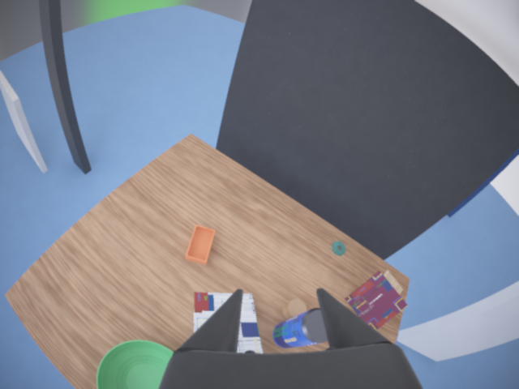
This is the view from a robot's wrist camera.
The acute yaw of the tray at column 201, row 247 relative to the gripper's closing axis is 82 deg.
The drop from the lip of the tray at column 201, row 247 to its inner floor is 1.0cm.
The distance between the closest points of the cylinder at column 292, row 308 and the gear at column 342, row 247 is 15.8cm.
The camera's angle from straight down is 40 deg.
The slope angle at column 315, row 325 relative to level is 0 deg.
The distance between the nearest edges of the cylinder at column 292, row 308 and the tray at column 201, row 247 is 16.9cm.
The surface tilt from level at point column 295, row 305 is 0 deg.
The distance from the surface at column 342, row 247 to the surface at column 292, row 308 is 21.0cm.
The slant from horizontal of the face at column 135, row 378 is 0 deg.
